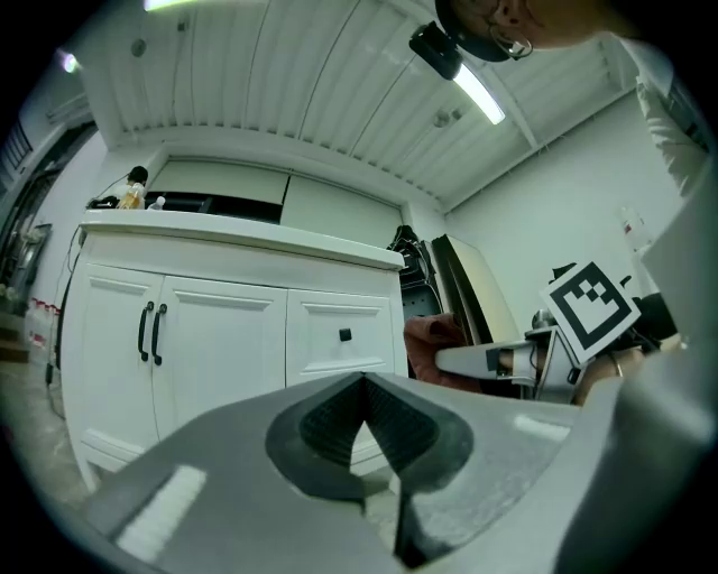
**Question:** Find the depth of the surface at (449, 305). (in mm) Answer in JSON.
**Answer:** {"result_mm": 1834}

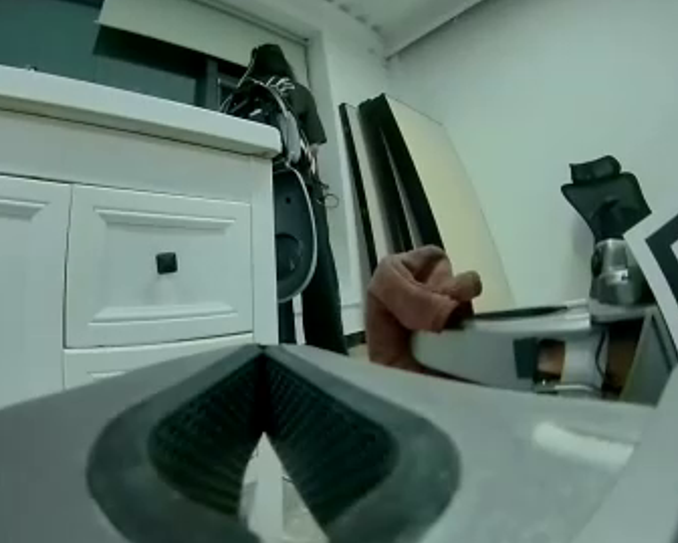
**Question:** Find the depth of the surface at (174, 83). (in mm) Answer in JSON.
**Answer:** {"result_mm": 1527}

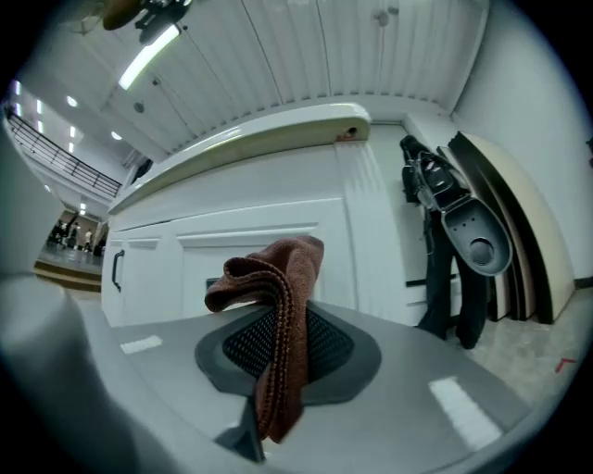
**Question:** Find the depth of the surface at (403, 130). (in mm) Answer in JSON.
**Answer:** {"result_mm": 1395}

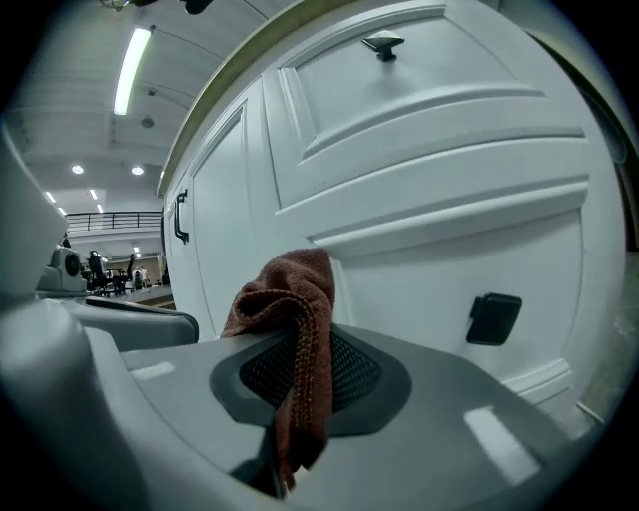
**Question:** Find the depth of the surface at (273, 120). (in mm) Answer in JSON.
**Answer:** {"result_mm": 128}

